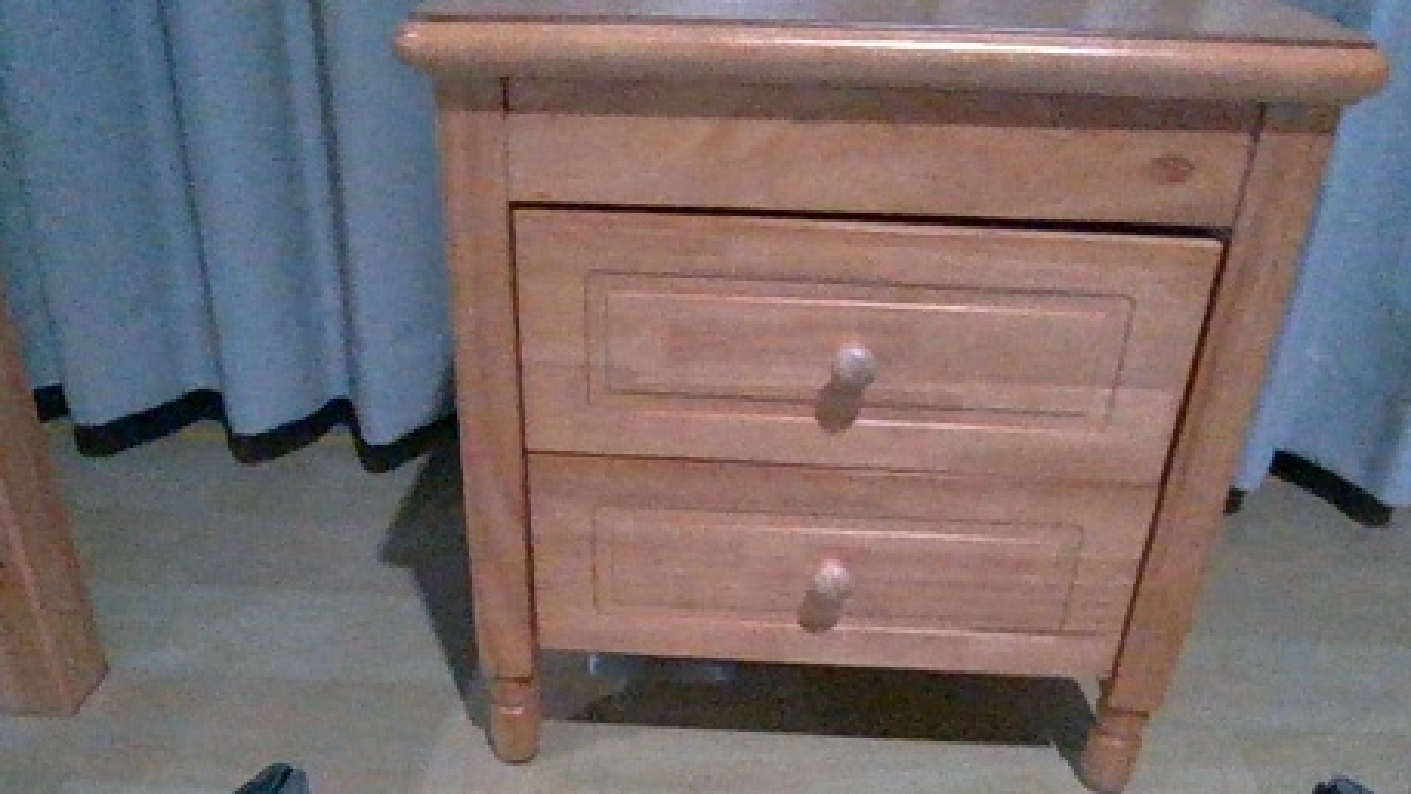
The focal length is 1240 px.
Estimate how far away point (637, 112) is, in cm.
60.2
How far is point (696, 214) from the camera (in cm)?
63.5
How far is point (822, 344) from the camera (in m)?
0.664
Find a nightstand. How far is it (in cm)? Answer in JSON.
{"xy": [872, 267], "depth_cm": 64.1}
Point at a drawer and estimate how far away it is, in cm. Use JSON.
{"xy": [680, 335], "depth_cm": 66.5}
